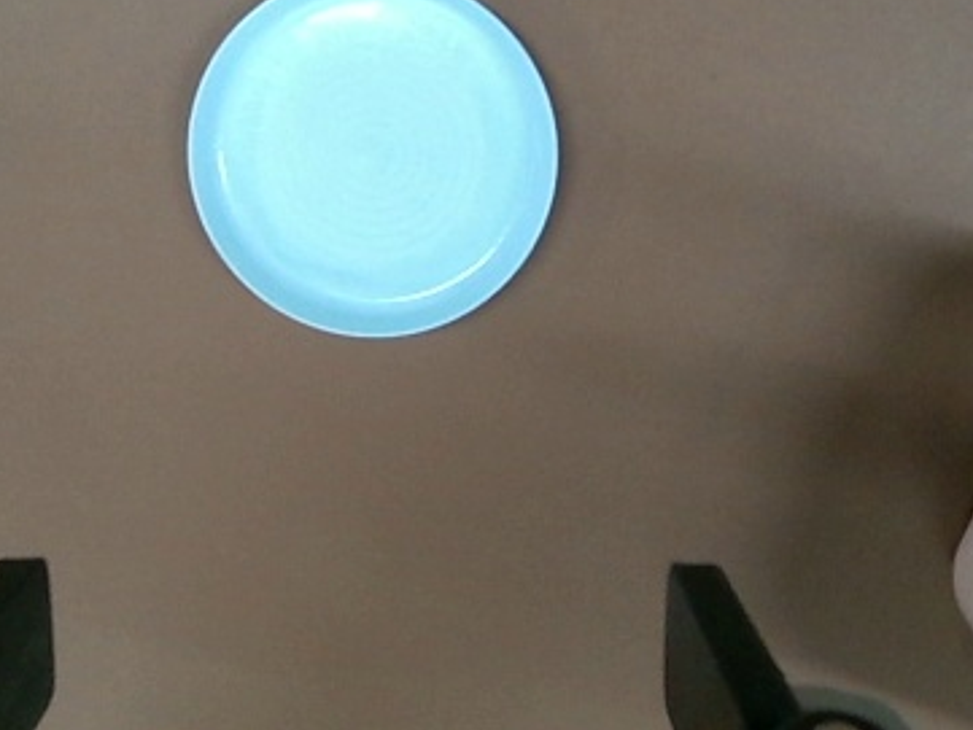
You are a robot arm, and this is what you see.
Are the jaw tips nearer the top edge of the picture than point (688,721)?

yes

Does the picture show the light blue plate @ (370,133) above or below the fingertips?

above

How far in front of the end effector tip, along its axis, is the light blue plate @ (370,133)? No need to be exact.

38 centimeters

